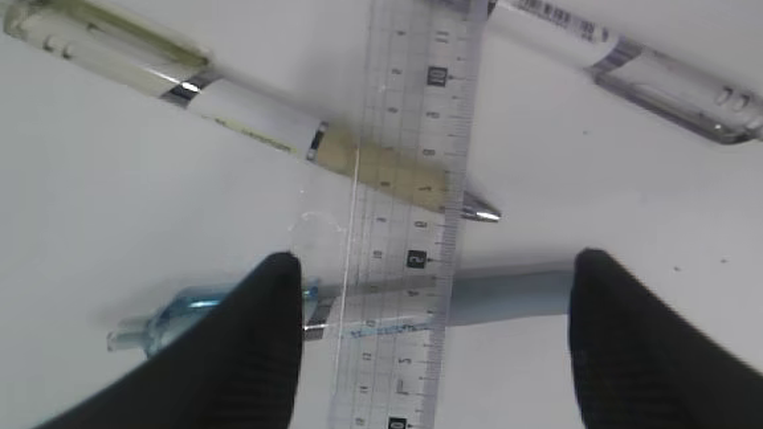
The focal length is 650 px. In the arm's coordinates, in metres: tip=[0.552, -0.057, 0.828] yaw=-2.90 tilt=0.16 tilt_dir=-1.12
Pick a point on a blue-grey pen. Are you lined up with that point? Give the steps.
Blue-grey pen: at (398, 310)
Where the gripper would land: (440, 208)
Gap right in the picture: about -0.011 m
Gap up in the picture: about -0.028 m
Picture right, in the arm's axes = (cos(yaw), sin(yaw)) = (cos(-2.90), sin(-2.90)) = (-0.971, -0.239)
Picture up, in the arm's axes = (-sin(yaw), cos(yaw)) = (0.239, -0.971)
Move = gap right * picture right + gap up * picture up = -0.011 * (-0.971, -0.239) + (-0.028) * (0.239, -0.971) = (0.004, 0.030) m
New position = tip + move = (0.552, -0.057) + (0.004, 0.030) = (0.556, -0.027) m
Distance to move = sqrt(0.004^2 + 0.030^2) = 0.030 m
Lined up (within 0.02 m)? 0.030 >= 0.02, so no
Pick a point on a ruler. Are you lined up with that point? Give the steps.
Ruler: at (417, 148)
Where the gripper would land: (440, 208)
Gap right in the picture: about -0.006 m
Gap up in the picture: about 0.016 m
Picture right, in the arm's axes = (cos(yaw), sin(yaw)) = (cos(-2.90), sin(-2.90)) = (-0.971, -0.239)
Picture up, in the arm's axes = (-sin(yaw), cos(yaw)) = (0.239, -0.971)
Move = gap right * picture right + gap up * picture up = -0.006 * (-0.971, -0.239) + 0.016 * (0.239, -0.971) = (0.010, -0.014) m
New position = tip + move = (0.552, -0.057) + (0.010, -0.014) = (0.562, -0.071) m
Distance to move = sqrt(0.010^2 + (-0.014)^2) = 0.017 m
Lined up (within 0.02 m)? 0.017 < 0.02, so yes
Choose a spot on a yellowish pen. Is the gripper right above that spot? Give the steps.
Yellowish pen: at (252, 115)
Where the gripper would land: (440, 208)
Gap right in the picture: about -0.047 m
Gap up in the picture: about 0.025 m
Picture right, in the arm's axes = (cos(yaw), sin(yaw)) = (cos(-2.90), sin(-2.90)) = (-0.971, -0.239)
Picture up, in the arm's axes = (-sin(yaw), cos(yaw)) = (0.239, -0.971)
Move = gap right * picture right + gap up * picture up = -0.047 * (-0.971, -0.239) + 0.025 * (0.239, -0.971) = (0.052, -0.013) m
New position = tip + move = (0.552, -0.057) + (0.052, -0.013) = (0.604, -0.070) m
Distance to move = sqrt(0.052^2 + (-0.013)^2) = 0.054 m
Lined up (within 0.02 m)? 0.054 >= 0.02, so no
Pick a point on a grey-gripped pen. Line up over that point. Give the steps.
Grey-gripped pen: at (557, 29)
Where the gripper would land: (440, 208)
Gap right in the picture: about 0.028 m
Gap up in the picture: about 0.047 m
Picture right, in the arm's axes = (cos(yaw), sin(yaw)) = (cos(-2.90), sin(-2.90)) = (-0.971, -0.239)
Picture up, in the arm's axes = (-sin(yaw), cos(yaw)) = (0.239, -0.971)
Move = gap right * picture right + gap up * picture up = 0.028 * (-0.971, -0.239) + 0.047 * (0.239, -0.971) = (-0.016, -0.052) m
New position = tip + move = (0.552, -0.057) + (-0.016, -0.052) = (0.536, -0.109) m
Distance to move = sqrt((-0.016)^2 + (-0.052)^2) = 0.054 m
Lined up before the move (within 0.02 m)? 0.054 >= 0.02, so no
